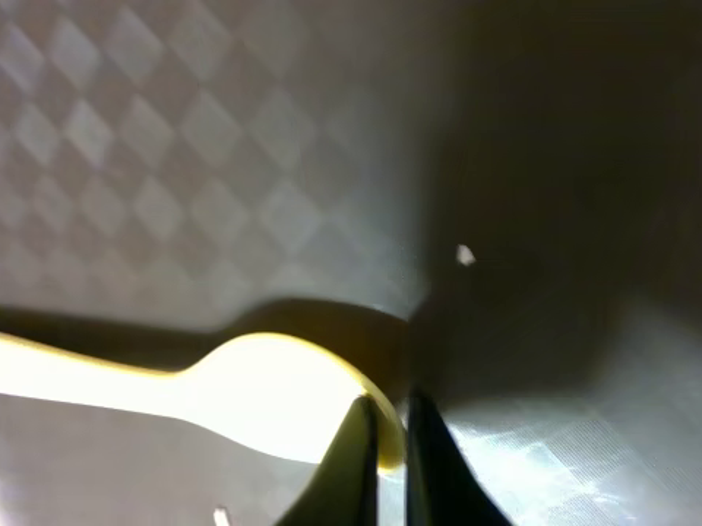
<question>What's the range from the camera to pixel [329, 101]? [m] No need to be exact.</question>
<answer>0.09 meters</answer>
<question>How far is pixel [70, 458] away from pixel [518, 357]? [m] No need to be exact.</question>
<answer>0.15 meters</answer>
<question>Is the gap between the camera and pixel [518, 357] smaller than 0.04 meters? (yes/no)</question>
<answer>no</answer>
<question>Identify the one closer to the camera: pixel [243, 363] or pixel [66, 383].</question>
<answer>pixel [243, 363]</answer>
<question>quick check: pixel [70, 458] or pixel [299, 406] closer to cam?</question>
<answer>pixel [299, 406]</answer>
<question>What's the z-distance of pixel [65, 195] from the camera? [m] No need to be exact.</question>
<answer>0.12 meters</answer>
